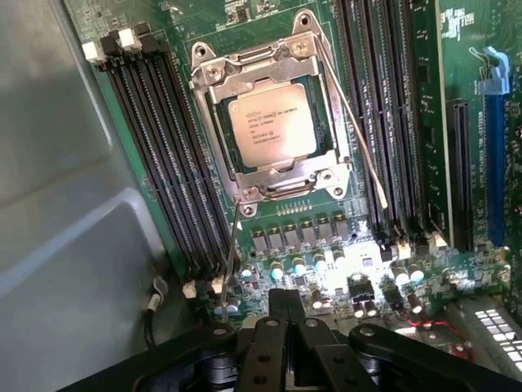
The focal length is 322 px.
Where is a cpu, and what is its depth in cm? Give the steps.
Position in the image: (271, 122)
Edges: (234, 134), (310, 114)
Apparent size = sqrt((310 - 234)^2 + (134 - 114)^2) = 79 px
True size ≈ 4.3 cm
Depth = focal length * true size / apparent size = 322 * 4.3 / 79 = 17.5 cm
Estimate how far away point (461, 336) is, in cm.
20.2
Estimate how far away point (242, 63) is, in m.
0.166
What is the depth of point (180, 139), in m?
0.187
